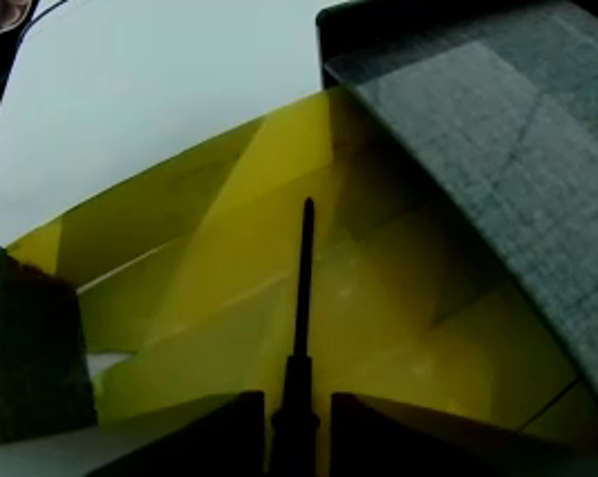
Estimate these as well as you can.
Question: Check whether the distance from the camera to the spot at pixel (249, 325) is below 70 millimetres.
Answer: no

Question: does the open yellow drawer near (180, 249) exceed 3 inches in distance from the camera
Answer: yes

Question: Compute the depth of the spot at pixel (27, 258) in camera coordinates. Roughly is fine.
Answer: 12 centimetres.

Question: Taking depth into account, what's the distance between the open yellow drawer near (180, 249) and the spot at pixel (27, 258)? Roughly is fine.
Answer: Around 7 centimetres, point to point.

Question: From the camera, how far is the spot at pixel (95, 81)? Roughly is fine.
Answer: Somewhere near 25 centimetres.

